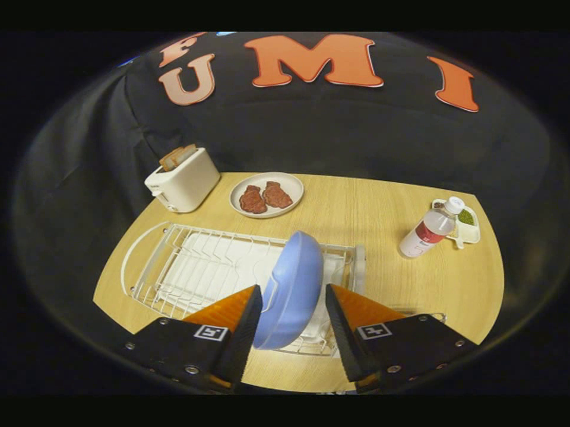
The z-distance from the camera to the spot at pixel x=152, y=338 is 2.1 in.
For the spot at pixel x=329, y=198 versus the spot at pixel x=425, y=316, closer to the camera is the spot at pixel x=425, y=316.
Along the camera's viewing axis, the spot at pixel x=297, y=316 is 5.5 in out.
